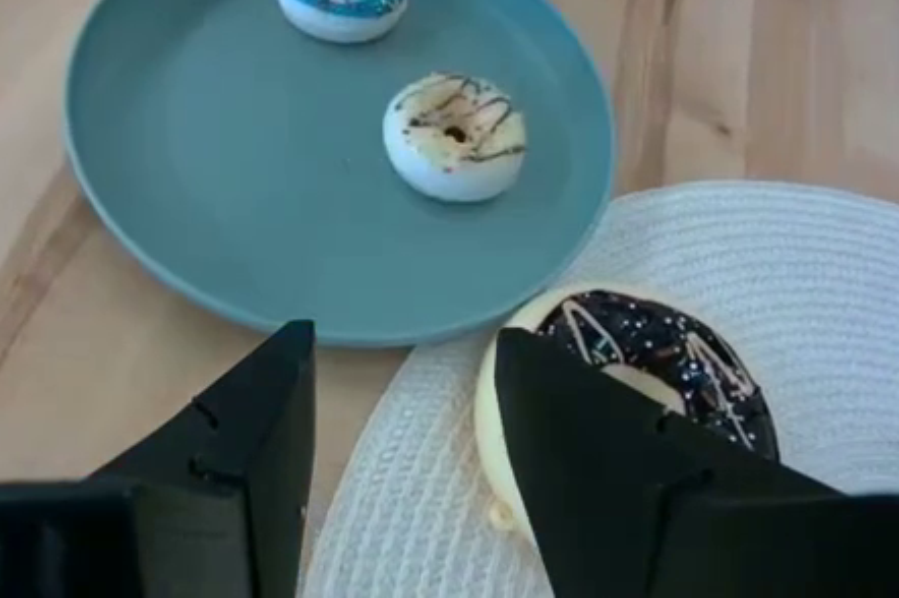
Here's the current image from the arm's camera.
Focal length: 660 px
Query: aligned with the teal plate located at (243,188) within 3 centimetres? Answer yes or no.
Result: no
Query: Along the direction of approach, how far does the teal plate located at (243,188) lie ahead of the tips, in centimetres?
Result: 12.6 centimetres
